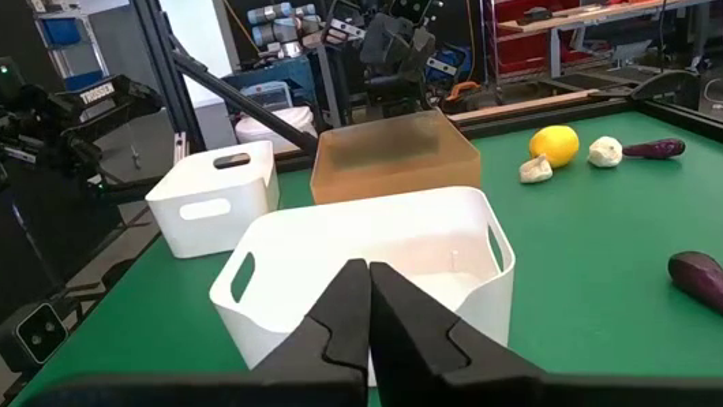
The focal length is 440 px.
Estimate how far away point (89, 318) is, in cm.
45.1
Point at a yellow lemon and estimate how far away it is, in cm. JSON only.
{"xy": [555, 139], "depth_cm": 53.7}
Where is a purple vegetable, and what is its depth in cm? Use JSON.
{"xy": [701, 280], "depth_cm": 29.9}
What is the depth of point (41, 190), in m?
2.36
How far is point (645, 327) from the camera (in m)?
0.29
